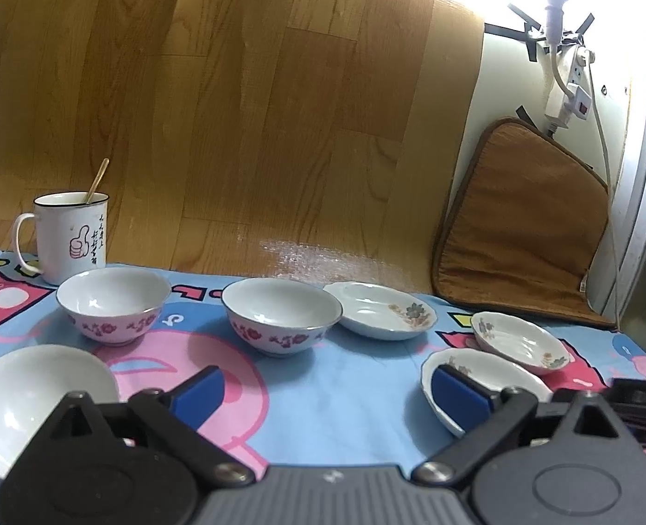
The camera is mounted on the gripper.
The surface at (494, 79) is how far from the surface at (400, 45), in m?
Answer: 0.155 m
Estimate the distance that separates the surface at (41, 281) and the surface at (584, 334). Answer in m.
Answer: 0.695 m
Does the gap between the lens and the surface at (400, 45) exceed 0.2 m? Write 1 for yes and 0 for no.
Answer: 1
